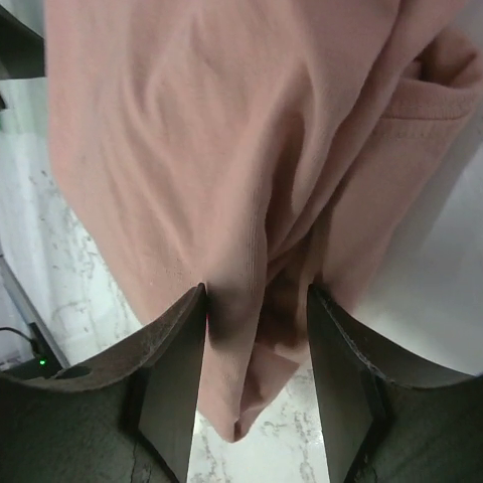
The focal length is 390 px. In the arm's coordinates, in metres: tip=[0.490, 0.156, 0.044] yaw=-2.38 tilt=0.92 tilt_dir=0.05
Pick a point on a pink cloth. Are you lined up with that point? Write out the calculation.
Pink cloth: at (246, 146)
Where the gripper would land if lowered vertically: (255, 297)
Error right in the image: about 0.009 m, ignoring height (the point only appears left of the landing spot because of the viewpoint)
Error up in the image: about 0.057 m
Image right, in the arm's axes = (cos(yaw), sin(yaw)) = (cos(-2.38), sin(-2.38)) = (-0.724, -0.690)
Image up, in the arm's axes = (-sin(yaw), cos(yaw)) = (0.690, -0.724)
Move = error right * image right + error up * image up = 0.009 * (-0.724, -0.690) + 0.057 * (0.690, -0.724) = (0.033, -0.047) m
Goal = tip + move = (0.490, 0.156) + (0.033, -0.047) = (0.523, 0.109) m
Distance to move = sqrt(0.033^2 + (-0.047)^2) = 0.057 m
Lined up (within 0.02 m)? 0.057 >= 0.02, so no
